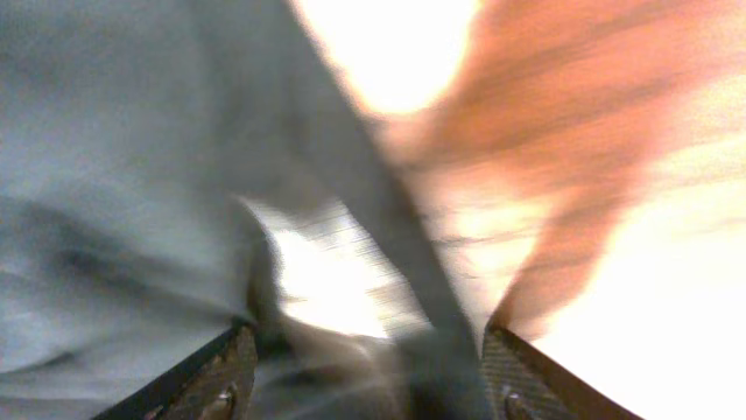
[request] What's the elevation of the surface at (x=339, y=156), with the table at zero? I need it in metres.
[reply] 0.000 meters
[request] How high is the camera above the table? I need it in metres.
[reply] 0.070 meters
